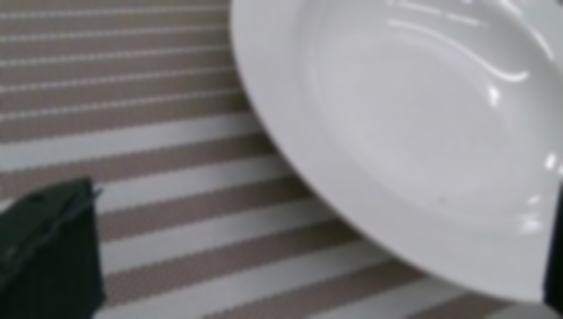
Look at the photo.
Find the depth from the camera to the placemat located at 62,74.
21.1 cm

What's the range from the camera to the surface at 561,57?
27.8 cm

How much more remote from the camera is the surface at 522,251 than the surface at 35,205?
11.6 cm

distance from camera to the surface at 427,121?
25.6 cm

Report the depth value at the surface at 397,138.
24.4 cm

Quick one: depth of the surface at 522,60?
28.3 cm

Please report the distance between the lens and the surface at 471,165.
24.8 cm

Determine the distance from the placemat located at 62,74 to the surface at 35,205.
14.6 cm

